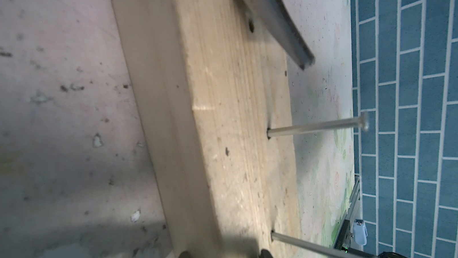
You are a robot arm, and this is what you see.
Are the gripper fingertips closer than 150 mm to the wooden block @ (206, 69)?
Yes.
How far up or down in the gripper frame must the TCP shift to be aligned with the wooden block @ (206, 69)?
Up by 79 mm.
